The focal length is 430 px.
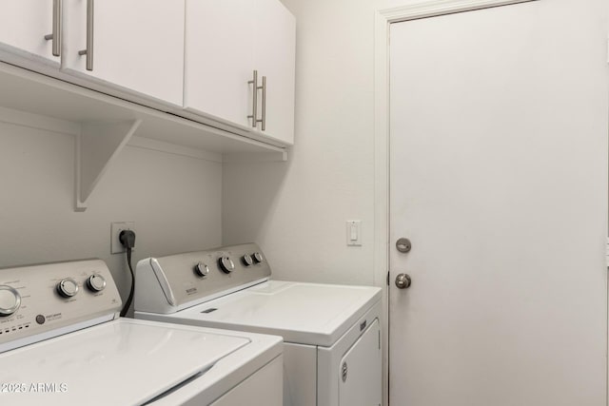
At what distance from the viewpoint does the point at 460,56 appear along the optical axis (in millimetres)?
1743

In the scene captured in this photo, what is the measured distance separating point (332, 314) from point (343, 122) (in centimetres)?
93

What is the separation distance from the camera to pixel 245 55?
1.53m

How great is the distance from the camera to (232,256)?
1665 millimetres

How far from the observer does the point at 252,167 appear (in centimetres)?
208

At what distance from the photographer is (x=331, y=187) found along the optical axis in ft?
6.33

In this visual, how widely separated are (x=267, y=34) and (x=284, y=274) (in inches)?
41.1

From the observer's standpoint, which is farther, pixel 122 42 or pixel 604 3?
pixel 604 3

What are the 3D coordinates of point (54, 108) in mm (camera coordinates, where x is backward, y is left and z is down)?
(-1172, 679, -256)

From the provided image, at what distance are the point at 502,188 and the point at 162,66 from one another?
4.31 ft

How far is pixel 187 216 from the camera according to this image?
1.89 metres

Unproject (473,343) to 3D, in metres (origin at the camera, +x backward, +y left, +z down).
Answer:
(-1.72, -0.67, 0.56)

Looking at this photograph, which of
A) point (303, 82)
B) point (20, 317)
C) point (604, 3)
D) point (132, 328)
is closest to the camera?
point (20, 317)

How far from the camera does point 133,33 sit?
1048 millimetres

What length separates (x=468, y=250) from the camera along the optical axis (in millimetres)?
1730

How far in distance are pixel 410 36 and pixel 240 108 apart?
83 centimetres

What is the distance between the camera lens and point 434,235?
178 centimetres

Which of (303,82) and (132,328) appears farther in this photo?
(303,82)

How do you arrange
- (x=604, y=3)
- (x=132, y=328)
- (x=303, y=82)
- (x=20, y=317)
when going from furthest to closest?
(x=303, y=82), (x=604, y=3), (x=132, y=328), (x=20, y=317)

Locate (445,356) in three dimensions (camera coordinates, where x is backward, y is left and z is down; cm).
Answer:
(-175, -57, 62)

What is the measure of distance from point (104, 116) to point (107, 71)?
0.98 ft

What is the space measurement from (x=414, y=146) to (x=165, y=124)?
39.7 inches

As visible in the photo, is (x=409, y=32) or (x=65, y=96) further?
(x=409, y=32)
